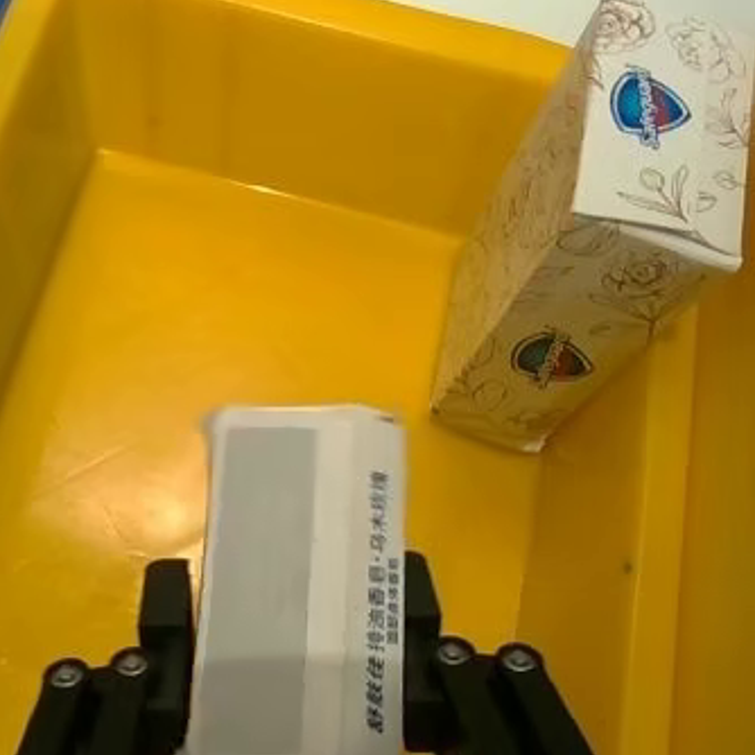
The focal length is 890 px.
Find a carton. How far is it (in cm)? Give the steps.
Location: (306, 491)
Endpoints: (201, 592), (403, 594)
Apparent size = √((403 - 201)² + (594 - 592)²) = 202 px
Real size ≈ 3.5 cm
Distance = focal length × real size / apparent size = 890 × 3.5 / 202 = 15.4 cm
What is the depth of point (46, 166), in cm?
24.0
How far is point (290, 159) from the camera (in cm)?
26.3
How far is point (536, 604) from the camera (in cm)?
23.1
